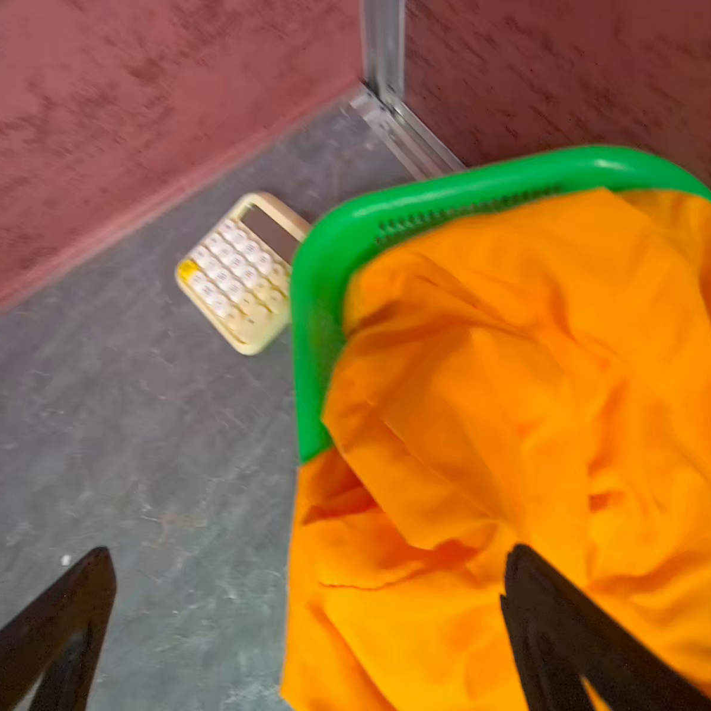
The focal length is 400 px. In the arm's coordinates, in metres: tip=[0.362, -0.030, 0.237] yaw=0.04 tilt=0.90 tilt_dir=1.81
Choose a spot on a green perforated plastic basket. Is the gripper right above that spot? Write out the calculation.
Green perforated plastic basket: pixel (313, 381)
Where the gripper would land: (350, 552)
Gap right in the image ≈ -0.022 m
Gap up in the image ≈ 0.089 m
Image right, in the arm's axes = (cos(yaw), sin(yaw)) = (cos(0.04), sin(0.04)) = (0.999, 0.040)
Image up, in the arm's axes = (-sin(yaw), cos(yaw)) = (-0.040, 0.999)
Move = gap right × image right + gap up × image up = -0.022 × (0.999, 0.040) + 0.089 × (-0.040, 0.999) = (-0.026, 0.088) m
New position = tip + move = (0.362, -0.030) + (-0.026, 0.088) = (0.336, 0.058) m
Distance to move = √((-0.026)² + 0.088²) = 0.092 m
Lined up (within 0.02 m)? 0.092 ≥ 0.02, so no
